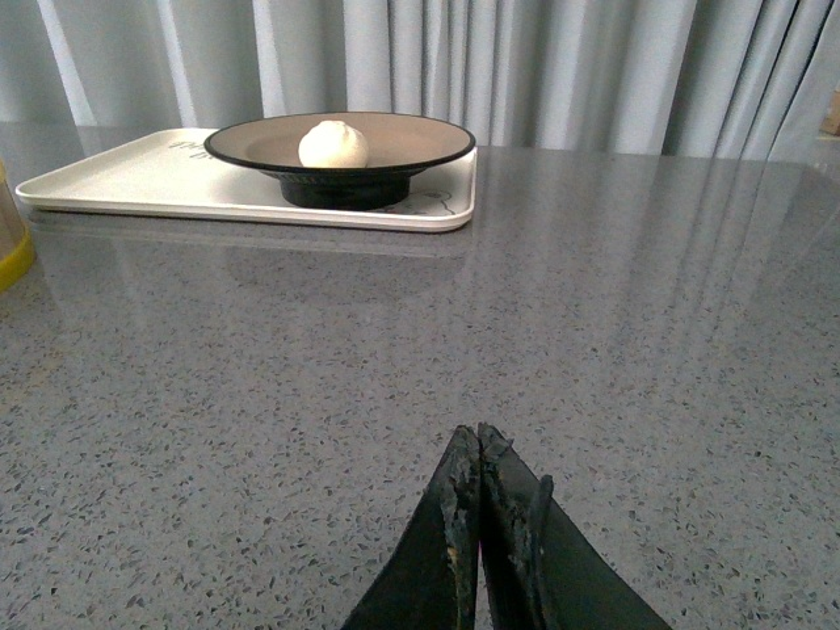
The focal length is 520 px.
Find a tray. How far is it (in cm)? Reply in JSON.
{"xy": [162, 173], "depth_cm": 52.6}
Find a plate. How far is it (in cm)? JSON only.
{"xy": [407, 145], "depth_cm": 49.9}
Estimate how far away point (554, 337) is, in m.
0.27
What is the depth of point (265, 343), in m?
0.26
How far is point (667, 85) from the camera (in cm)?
60.1
